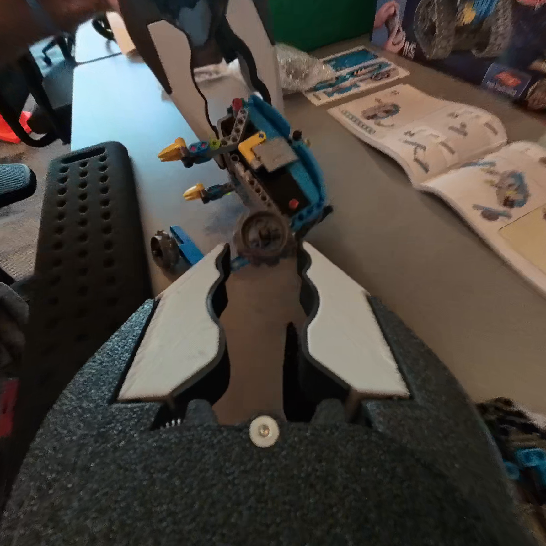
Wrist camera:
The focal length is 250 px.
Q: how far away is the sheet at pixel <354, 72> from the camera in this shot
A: From where the picture was taken, the sheet at pixel <354, 72> is about 417 millimeters away.
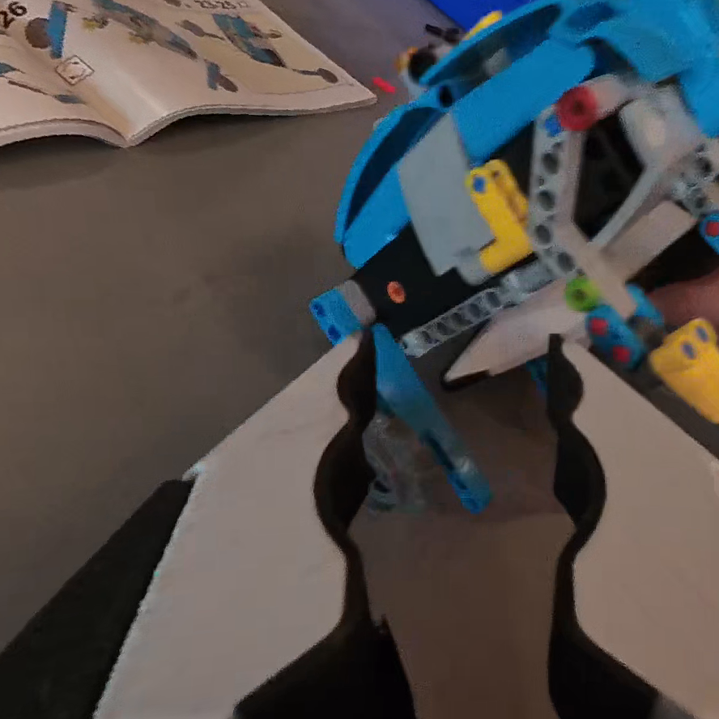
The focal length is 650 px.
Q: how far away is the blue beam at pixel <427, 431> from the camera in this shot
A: From where the picture was taken, the blue beam at pixel <427, 431> is about 191 millimeters away.
